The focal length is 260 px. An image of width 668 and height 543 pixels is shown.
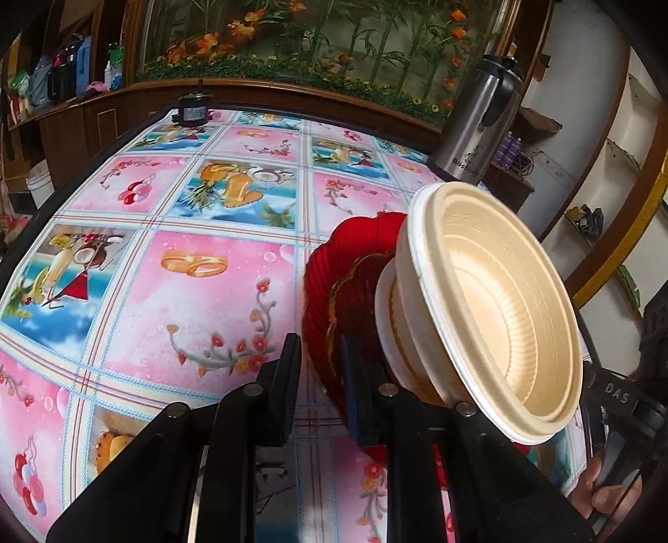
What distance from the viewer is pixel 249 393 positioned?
0.246 ft

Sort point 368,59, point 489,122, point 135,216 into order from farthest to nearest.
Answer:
point 368,59
point 489,122
point 135,216

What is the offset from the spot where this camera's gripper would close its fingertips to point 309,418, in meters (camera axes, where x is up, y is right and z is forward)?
(-0.048, -0.006, 0.000)

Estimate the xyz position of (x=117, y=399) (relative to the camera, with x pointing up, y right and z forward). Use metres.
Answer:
(-0.073, -0.119, 0.101)

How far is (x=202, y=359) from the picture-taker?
137 millimetres

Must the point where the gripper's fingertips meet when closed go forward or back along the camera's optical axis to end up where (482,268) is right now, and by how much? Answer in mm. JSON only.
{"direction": "forward", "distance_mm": 27}

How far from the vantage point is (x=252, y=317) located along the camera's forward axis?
0.542 ft

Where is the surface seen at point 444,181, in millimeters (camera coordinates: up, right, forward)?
(191, 254, 463)

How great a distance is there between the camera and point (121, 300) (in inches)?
5.60

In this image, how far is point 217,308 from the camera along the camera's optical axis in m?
0.16

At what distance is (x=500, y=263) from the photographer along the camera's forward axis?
0.15 metres

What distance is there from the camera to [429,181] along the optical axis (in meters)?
0.42

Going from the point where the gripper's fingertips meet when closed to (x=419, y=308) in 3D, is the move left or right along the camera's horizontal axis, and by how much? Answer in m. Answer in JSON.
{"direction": "right", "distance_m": 0.032}

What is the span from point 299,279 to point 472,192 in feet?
0.45

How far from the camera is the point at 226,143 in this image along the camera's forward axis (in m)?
0.33

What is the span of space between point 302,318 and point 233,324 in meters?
0.05

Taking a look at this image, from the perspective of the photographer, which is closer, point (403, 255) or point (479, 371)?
point (479, 371)

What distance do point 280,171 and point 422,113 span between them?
3.999ft

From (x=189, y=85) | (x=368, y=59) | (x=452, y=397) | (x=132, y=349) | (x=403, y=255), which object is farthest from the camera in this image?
(x=368, y=59)

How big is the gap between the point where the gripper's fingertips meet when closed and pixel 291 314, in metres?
0.05

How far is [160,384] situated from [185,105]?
1.445 feet

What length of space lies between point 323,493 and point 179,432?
0.315 feet

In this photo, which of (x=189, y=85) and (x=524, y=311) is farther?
(x=189, y=85)

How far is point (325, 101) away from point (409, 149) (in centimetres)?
68.0

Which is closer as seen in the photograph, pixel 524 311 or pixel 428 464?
pixel 428 464

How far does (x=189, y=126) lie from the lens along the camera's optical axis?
1.191 feet

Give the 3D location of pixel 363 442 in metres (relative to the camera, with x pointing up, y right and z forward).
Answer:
(-0.050, 0.012, 0.064)
